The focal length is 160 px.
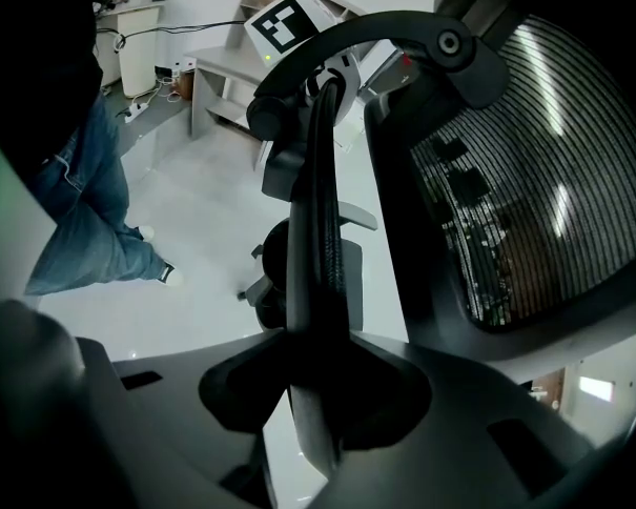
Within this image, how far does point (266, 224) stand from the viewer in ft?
3.540

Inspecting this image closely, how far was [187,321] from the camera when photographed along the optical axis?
0.687m

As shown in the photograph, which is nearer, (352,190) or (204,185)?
(204,185)

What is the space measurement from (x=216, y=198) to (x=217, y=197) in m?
0.011

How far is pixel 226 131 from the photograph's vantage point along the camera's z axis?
108.9 cm

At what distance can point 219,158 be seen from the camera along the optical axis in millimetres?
1010

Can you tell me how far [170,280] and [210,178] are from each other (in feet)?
2.457

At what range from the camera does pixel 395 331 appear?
1.431 meters

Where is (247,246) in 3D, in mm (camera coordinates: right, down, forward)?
(-458, -52, 976)

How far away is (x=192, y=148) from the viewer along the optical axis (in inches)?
36.02

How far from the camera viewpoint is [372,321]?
1.332 meters

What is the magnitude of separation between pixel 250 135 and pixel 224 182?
2.021ft

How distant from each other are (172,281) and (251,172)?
952 mm

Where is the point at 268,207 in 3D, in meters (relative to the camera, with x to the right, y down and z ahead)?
(-0.365, -0.348, 1.117)

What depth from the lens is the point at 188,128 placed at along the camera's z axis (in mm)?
914

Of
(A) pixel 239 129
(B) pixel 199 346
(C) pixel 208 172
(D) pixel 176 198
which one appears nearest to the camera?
(B) pixel 199 346

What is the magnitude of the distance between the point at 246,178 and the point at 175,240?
678 mm

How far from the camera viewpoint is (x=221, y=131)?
1.065 m

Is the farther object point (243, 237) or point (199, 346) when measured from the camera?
point (243, 237)

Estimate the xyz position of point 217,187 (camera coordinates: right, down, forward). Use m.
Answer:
(-0.713, -0.475, 0.958)

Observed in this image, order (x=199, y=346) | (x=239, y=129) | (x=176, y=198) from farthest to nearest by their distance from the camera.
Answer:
1. (x=239, y=129)
2. (x=176, y=198)
3. (x=199, y=346)

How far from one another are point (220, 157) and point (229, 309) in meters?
1.144
